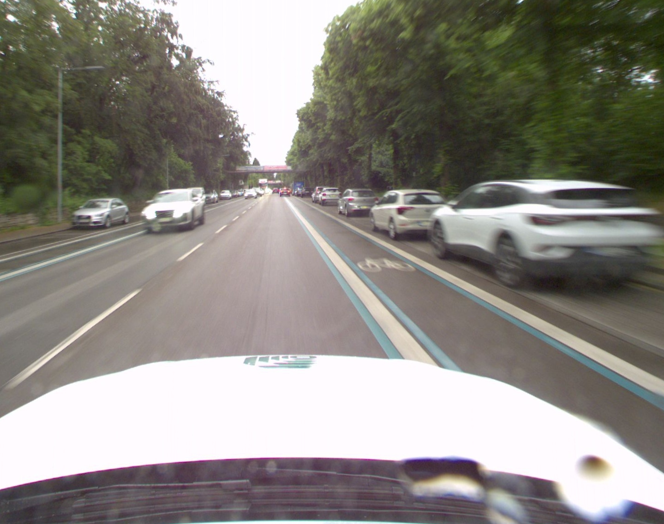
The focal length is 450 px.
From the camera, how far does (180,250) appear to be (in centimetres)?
1102

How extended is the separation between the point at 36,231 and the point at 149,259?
1253 centimetres

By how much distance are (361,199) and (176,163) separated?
3450cm

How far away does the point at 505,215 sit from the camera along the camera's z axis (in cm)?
723

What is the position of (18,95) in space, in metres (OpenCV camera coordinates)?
(-14.25, -7.30, 17.76)

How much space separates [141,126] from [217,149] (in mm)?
28382

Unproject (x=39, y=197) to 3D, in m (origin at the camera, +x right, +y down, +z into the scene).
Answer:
(-15.03, -3.16, 21.03)

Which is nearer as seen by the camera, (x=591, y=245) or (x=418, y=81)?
(x=591, y=245)

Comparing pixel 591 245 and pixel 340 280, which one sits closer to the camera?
pixel 591 245

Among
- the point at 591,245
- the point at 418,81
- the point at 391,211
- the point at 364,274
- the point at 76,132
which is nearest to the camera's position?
the point at 591,245

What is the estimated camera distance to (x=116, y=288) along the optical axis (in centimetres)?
680

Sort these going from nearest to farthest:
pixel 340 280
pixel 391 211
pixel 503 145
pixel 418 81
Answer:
pixel 340 280, pixel 391 211, pixel 418 81, pixel 503 145

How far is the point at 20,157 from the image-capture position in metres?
20.1

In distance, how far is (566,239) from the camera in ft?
21.2

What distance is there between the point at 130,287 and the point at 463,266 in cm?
588

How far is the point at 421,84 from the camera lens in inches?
679

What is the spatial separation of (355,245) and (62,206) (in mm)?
19368

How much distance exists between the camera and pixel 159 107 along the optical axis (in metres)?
36.2

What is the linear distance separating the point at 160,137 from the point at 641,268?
32.5 metres

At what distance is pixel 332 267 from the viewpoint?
28.5ft

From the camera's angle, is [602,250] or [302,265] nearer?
[602,250]

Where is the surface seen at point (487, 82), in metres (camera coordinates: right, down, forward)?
(6.29, -7.30, 18.41)

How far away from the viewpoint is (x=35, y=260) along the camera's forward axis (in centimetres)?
1033
